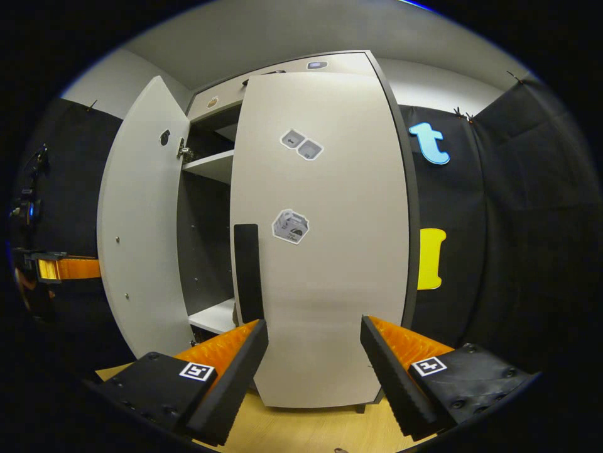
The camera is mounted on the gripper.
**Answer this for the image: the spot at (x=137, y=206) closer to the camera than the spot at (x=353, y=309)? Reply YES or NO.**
NO

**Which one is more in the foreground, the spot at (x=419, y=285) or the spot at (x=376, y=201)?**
The spot at (x=376, y=201)

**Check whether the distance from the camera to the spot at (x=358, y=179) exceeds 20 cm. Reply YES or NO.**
YES

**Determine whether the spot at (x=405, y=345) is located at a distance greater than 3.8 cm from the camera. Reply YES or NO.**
YES

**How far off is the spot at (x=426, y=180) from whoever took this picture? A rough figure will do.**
Approximately 75 cm

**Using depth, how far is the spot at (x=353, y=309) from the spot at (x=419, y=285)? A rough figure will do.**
Approximately 66 cm

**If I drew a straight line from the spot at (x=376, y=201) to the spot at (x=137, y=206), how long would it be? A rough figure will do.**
Approximately 45 cm

